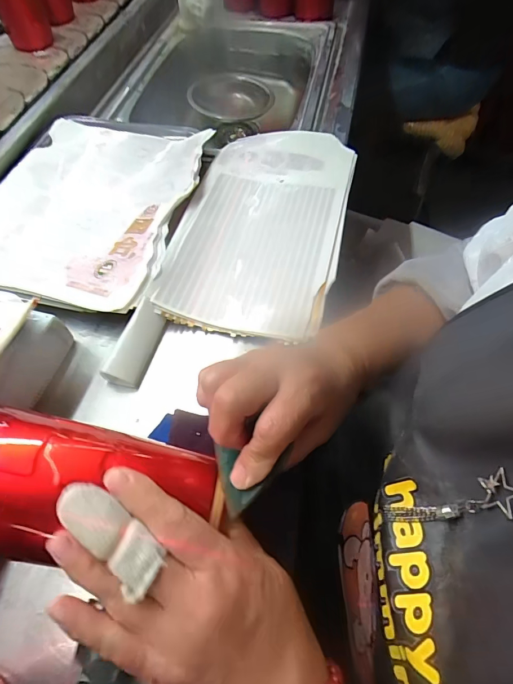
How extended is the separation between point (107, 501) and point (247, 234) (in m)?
0.351

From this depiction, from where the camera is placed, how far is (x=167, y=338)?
1.434ft

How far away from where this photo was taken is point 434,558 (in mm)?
198

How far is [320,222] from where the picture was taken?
47.0 cm

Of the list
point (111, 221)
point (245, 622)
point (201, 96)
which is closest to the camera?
point (245, 622)

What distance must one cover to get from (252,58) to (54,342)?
798mm

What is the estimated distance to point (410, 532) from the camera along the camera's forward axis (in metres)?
0.214

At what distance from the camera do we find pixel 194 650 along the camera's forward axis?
0.175 m

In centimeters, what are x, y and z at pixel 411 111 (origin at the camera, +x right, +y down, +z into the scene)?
(42.4, -63.2, 103.4)

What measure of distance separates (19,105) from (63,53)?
210 millimetres

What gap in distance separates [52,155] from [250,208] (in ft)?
1.100

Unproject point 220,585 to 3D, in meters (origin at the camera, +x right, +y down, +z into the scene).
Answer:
(-0.018, 0.120, 0.186)

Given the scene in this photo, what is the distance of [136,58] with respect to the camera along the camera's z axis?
2.811 ft

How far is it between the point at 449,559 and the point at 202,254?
0.371m

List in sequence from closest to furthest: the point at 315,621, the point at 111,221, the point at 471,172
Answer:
1. the point at 315,621
2. the point at 111,221
3. the point at 471,172

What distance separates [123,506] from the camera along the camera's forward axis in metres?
0.201

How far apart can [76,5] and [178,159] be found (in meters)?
0.732

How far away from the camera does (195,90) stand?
2.511 ft

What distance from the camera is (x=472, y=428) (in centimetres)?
18.6

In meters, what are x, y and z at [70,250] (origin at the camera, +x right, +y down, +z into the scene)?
(-0.234, -0.115, 0.474)

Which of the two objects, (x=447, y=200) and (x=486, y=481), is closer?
(x=486, y=481)

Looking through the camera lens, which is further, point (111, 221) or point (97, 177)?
point (97, 177)
